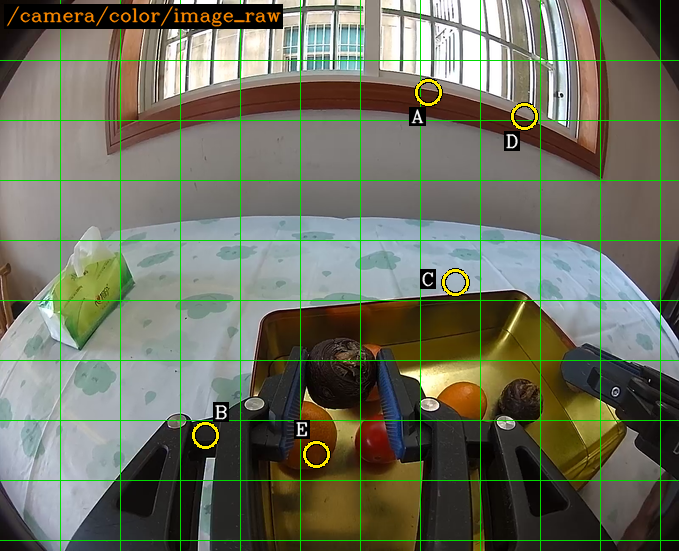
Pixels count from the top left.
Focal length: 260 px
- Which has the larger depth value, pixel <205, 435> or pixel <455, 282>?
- pixel <455, 282>
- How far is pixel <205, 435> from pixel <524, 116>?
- 35.4 inches
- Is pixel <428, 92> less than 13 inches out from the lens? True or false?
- false
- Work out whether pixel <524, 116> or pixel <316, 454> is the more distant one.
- pixel <524, 116>
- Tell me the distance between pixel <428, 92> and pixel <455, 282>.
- 17.2 inches
